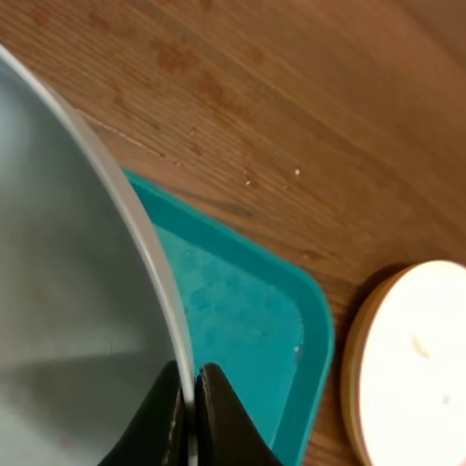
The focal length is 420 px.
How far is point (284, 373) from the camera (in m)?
0.282
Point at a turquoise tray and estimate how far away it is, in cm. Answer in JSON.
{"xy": [259, 316], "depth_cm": 27.9}
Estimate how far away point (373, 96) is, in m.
0.348
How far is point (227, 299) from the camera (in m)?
0.270
